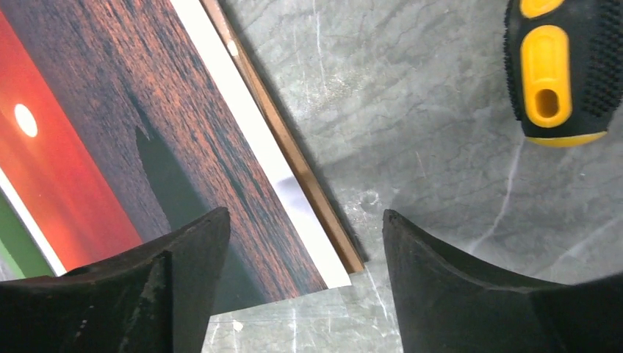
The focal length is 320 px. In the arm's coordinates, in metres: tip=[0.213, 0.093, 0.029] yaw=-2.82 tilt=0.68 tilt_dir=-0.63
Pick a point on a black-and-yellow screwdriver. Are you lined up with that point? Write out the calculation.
Black-and-yellow screwdriver: at (563, 40)
Spot straight below the gripper: (320, 201)
Offset right in the image: about 0.084 m
Offset up in the image: about 0.072 m
Image right, in the arm's axes = (cos(yaw), sin(yaw)) = (cos(-2.82), sin(-2.82)) = (-0.949, -0.316)
Image up, in the arm's axes = (-sin(yaw), cos(yaw)) = (0.316, -0.949)
Move = offset right * image right + offset up * image up = 0.084 * (-0.949, -0.316) + 0.072 * (0.316, -0.949) = (-0.057, -0.095) m
New position = tip + move = (0.213, 0.093) + (-0.057, -0.095) = (0.156, -0.002) m
Distance to move = sqrt((-0.057)^2 + (-0.095)^2) = 0.111 m
Lined up (within 0.02 m)? 0.111 >= 0.02, so no
